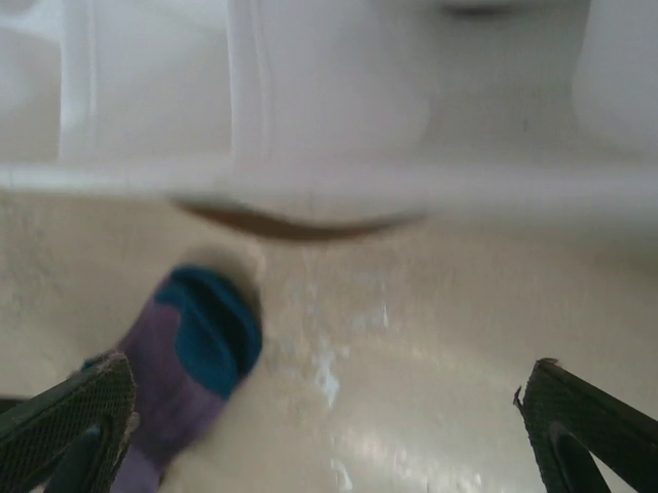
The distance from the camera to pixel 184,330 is 8.0 inches.
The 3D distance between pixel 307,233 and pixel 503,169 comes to 3.4 inches.
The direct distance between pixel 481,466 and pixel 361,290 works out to 3.1 inches.
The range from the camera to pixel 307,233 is 7.4 inches.
